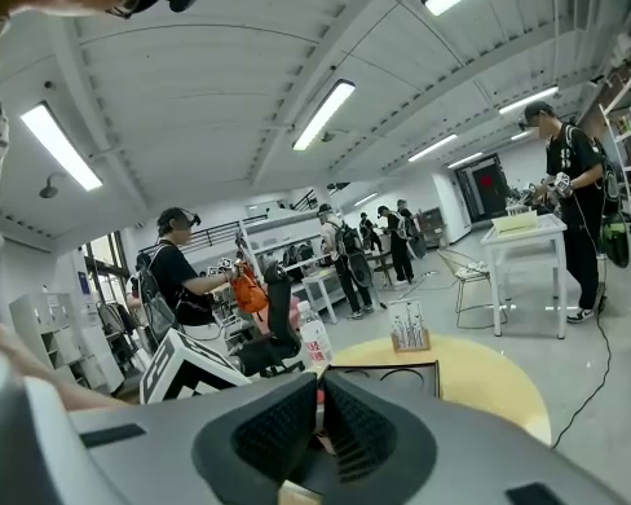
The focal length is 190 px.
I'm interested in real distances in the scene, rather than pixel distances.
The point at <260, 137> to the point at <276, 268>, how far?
2.08 m

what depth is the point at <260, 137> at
2.62 m

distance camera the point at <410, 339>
0.46 m

